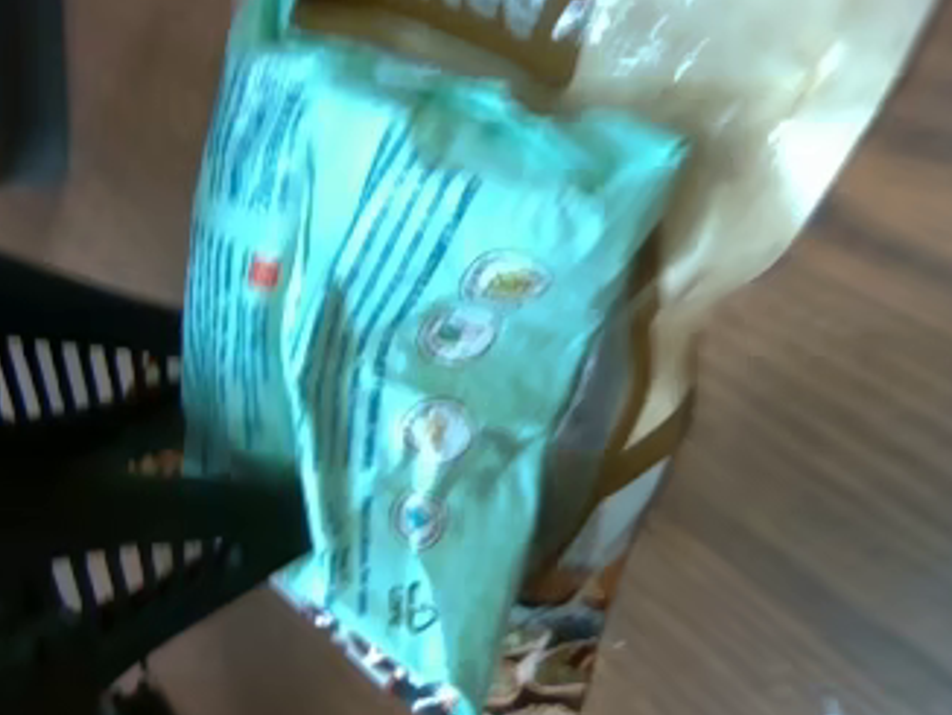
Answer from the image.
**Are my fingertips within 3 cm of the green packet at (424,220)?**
No.

